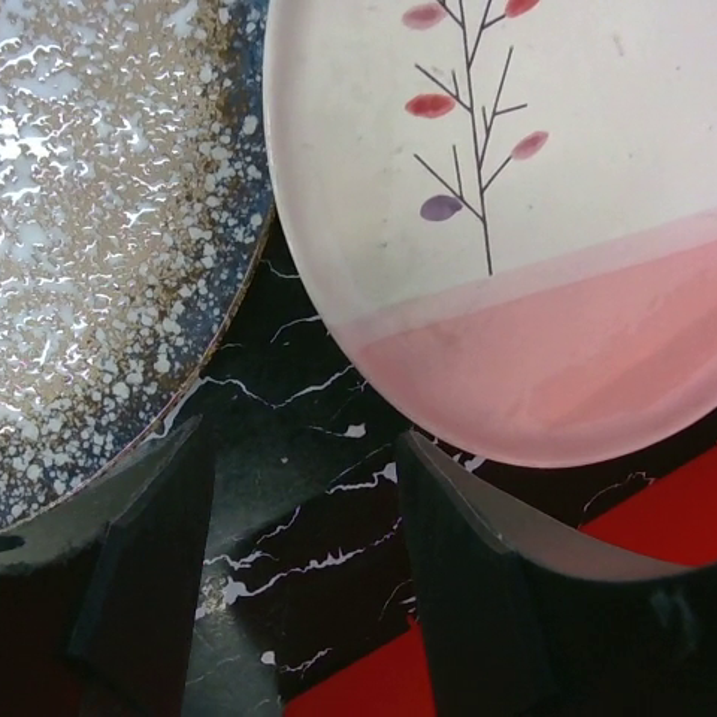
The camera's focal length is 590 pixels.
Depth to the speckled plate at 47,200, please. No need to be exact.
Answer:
Roughly 16 cm from the viewpoint.
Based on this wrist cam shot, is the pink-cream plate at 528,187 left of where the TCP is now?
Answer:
no
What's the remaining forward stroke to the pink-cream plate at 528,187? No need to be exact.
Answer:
Approx. 7 cm.
